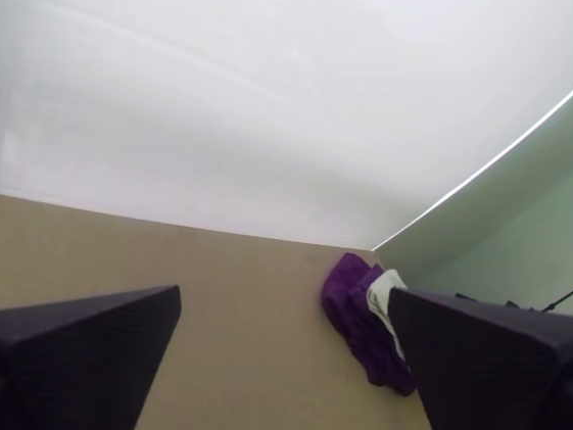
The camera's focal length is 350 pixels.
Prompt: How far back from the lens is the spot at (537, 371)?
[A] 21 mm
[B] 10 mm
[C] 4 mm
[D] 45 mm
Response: D

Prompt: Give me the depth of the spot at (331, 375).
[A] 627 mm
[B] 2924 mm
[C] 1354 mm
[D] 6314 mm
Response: A

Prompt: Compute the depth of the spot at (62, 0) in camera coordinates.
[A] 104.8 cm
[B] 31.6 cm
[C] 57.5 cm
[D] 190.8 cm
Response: B

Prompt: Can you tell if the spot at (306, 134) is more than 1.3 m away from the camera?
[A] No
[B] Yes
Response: A

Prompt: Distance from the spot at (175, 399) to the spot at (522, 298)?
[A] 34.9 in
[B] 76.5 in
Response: B

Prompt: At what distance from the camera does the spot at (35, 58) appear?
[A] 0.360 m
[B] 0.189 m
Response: A

